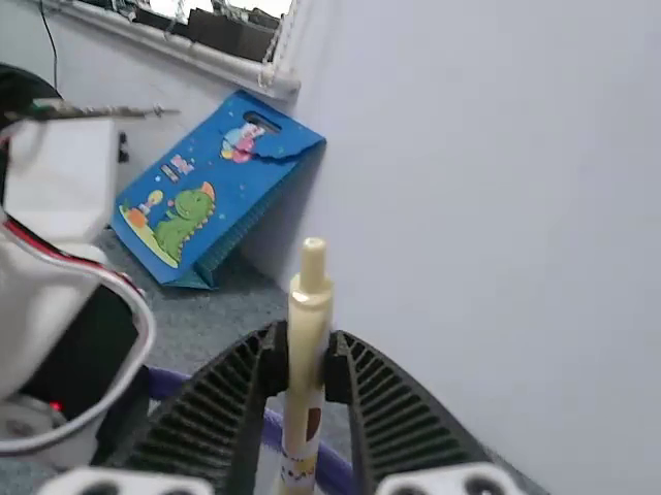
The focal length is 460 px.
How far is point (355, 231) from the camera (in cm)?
57.0
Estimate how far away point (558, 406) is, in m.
0.439
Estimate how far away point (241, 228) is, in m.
0.590
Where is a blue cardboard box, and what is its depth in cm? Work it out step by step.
Location: (193, 205)
Endpoints: (146, 268), (267, 106)
Span in pixels = sqrt((267 - 146)**2 + (268 - 106)**2) = 202 px
Physical span ~ 27.3 cm
Distance = focal length * physical span / span in pixels = 460 * 27.3 / 202 = 62.2 cm
